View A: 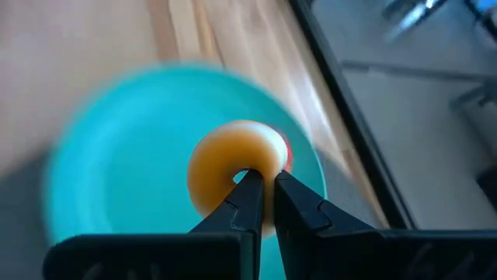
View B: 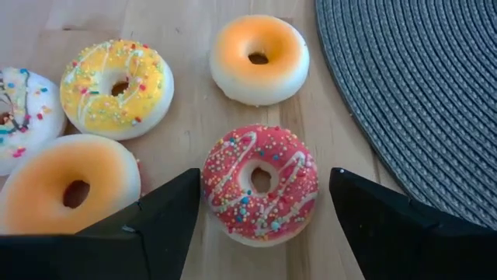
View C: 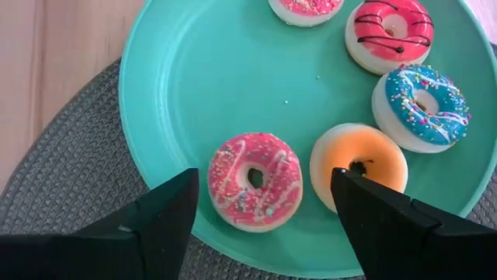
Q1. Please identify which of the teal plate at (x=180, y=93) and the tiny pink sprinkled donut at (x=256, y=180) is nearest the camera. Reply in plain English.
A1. I'd say the tiny pink sprinkled donut.

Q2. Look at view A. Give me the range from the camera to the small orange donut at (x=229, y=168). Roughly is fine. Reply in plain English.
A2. It's 100 millimeters away.

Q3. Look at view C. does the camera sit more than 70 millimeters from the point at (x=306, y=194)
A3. yes

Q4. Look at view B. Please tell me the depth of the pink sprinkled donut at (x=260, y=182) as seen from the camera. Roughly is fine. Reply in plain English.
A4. 103 millimeters or so.

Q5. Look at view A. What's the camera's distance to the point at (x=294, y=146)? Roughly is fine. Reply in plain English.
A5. Its depth is about 235 millimeters.

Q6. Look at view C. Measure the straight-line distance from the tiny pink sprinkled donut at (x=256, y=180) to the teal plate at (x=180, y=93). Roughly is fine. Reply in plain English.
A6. It's about 71 millimeters.

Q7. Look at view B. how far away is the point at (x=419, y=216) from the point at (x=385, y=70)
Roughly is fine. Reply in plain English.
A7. 93 millimeters or so.

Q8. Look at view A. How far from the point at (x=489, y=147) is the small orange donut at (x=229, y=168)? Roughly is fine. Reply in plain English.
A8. Roughly 3179 millimeters in a straight line.

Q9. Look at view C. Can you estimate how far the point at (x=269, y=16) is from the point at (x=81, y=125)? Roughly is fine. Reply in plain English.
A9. Close to 137 millimeters.

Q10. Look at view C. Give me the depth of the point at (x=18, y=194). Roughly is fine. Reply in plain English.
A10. Looks like 142 millimeters.

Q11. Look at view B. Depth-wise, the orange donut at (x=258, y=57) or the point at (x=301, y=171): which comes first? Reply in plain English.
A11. The point at (x=301, y=171).

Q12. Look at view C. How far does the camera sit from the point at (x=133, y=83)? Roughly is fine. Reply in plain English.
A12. 133 millimeters or so.

